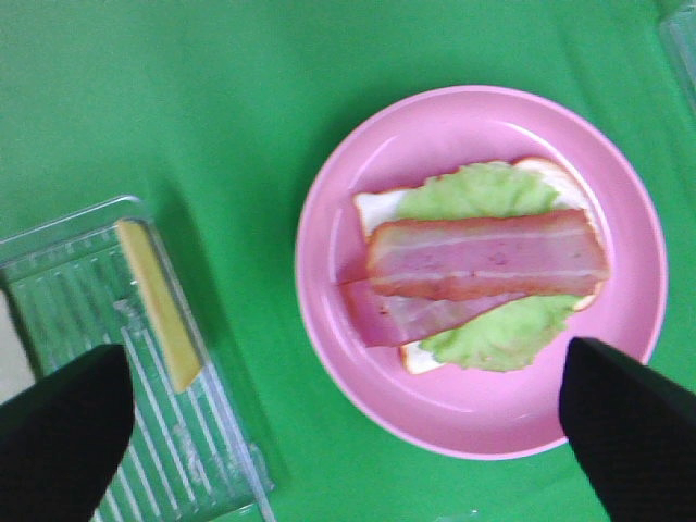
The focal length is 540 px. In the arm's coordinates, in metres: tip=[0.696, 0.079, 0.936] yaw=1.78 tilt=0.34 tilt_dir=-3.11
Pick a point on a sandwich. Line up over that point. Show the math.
Sandwich: pixel (486, 255)
Going straight down, the gripper lands at: (318, 282)
Gap right in the image ~ 0.093 m
Gap up in the image ~ 0.018 m
Image right, in the arm's axes = (cos(yaw), sin(yaw)) = (cos(1.78), sin(1.78)) = (-0.208, 0.978)
Image up, in the arm's axes = (-sin(yaw), cos(yaw)) = (-0.978, -0.208)
Move = gap right * image right + gap up * image up = 0.093 * (-0.208, 0.978) + 0.018 * (-0.978, -0.208) = (-0.037, 0.087) m
Target = tip + move = (0.696, 0.079) + (-0.037, 0.087) = (0.659, 0.166) m
Length of the move = sqrt((-0.037)**2 + 0.087**2) = 0.095 m
Lined up before moving (within 0.02 m)? 0.095 >= 0.02, so no
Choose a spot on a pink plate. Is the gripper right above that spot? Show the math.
Pink plate: pixel (468, 413)
Going straight down, the gripper lands at: (318, 282)
Gap right in the image ~ 0.089 m
Gap up in the image ~ -0.075 m
Image right, in the arm's axes = (cos(yaw), sin(yaw)) = (cos(1.78), sin(1.78)) = (-0.208, 0.978)
Image up, in the arm's axes = (-sin(yaw), cos(yaw)) = (-0.978, -0.208)
Move = gap right * image right + gap up * image up = 0.089 * (-0.208, 0.978) + (-0.075) * (-0.978, -0.208) = (0.055, 0.103) m
Target = tip + move = (0.696, 0.079) + (0.055, 0.103) = (0.751, 0.182) m
Length of the move = sqrt(0.055**2 + 0.103**2) = 0.117 m
Lined up (within 0.02 m)? 0.117 >= 0.02, so no
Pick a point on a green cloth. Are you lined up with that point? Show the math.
Green cloth: pixel (209, 109)
Going straight down, the gripper lands at: (318, 282)
Gap right in the image ~ -0.065 m
Gap up in the image ~ 0.101 m
Image right, in the arm's axes = (cos(yaw), sin(yaw)) = (cos(1.78), sin(1.78)) = (-0.208, 0.978)
Image up, in the arm's axes = (-sin(yaw), cos(yaw)) = (-0.978, -0.208)
Move = gap right * image right + gap up * image up = -0.065 * (-0.208, 0.978) + 0.101 * (-0.978, -0.208) = (-0.085, -0.085) m
Target = tip + move = (0.696, 0.079) + (-0.085, -0.085) = (0.611, -0.006) m
Length of the move = sqrt((-0.085)**2 + (-0.085)**2) = 0.120 m
Lined up (within 0.02 m)? 0.120 >= 0.02, so no
